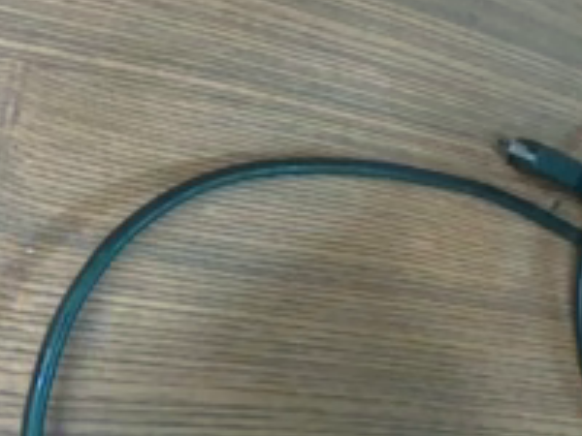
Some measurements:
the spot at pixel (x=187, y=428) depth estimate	29.6cm
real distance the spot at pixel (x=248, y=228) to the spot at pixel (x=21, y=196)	7.0cm
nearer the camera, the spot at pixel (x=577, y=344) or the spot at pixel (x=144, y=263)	The spot at pixel (x=144, y=263)
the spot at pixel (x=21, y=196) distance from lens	27.3cm
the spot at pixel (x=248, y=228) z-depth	30.4cm
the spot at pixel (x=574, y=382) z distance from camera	37.0cm
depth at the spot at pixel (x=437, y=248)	33.8cm
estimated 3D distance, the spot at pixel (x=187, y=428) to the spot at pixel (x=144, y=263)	5.3cm
